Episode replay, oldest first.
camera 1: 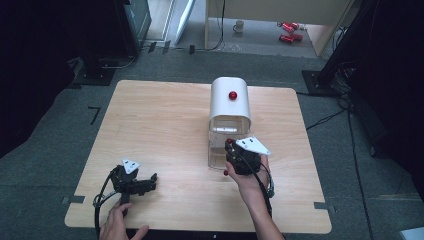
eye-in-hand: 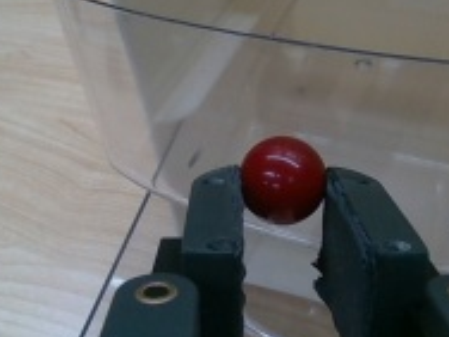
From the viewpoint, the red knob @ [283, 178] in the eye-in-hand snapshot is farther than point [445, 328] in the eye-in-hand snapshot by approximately 4.1 cm.
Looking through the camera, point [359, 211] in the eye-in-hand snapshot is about 8.7 cm away.
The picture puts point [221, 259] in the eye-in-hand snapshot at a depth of 7.5 cm.
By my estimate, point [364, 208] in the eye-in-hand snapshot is 8.8 cm from the camera.
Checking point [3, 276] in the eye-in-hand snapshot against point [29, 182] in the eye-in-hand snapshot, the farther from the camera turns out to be point [29, 182] in the eye-in-hand snapshot.
